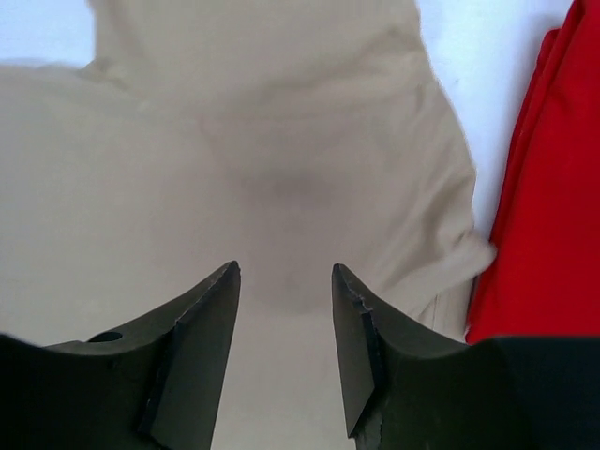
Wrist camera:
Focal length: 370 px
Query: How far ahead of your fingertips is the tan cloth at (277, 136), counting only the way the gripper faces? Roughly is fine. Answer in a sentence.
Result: The tan cloth is 11 cm ahead.
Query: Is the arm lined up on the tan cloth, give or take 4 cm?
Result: Yes.
